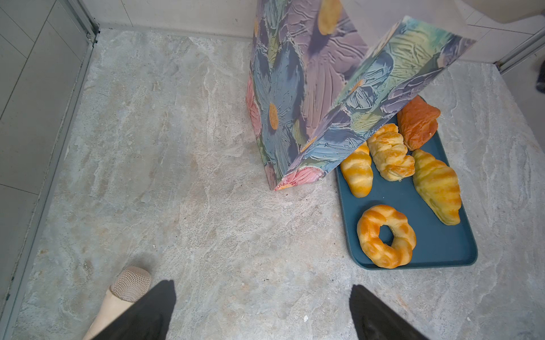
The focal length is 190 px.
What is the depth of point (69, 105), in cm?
40.9
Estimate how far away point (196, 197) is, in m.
0.348
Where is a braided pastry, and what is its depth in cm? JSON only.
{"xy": [389, 256], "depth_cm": 33.0}
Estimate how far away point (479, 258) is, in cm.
38.5
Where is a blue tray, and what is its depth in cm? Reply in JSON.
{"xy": [445, 243], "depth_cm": 38.0}
